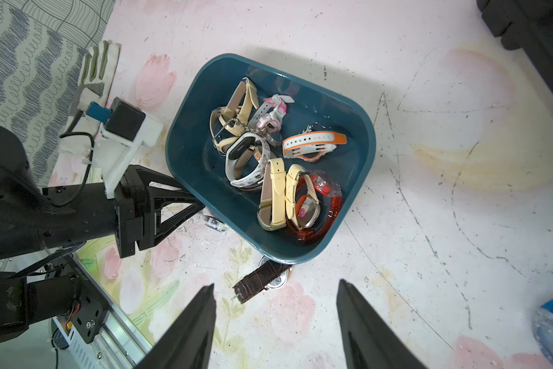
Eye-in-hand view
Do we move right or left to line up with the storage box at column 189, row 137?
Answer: left
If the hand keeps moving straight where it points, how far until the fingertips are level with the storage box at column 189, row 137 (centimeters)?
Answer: 23.7
